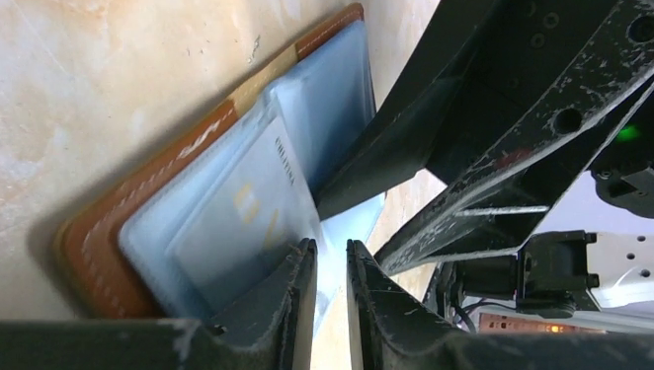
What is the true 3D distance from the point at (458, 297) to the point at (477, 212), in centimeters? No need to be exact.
About 34cm apart.
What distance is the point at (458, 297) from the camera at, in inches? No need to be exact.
About 18in.
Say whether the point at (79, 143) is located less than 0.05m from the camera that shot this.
no
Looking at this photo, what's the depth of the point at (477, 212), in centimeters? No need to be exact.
Around 15cm.
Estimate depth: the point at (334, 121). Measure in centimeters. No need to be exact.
Close to 17cm.
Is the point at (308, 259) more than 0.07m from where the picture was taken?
yes
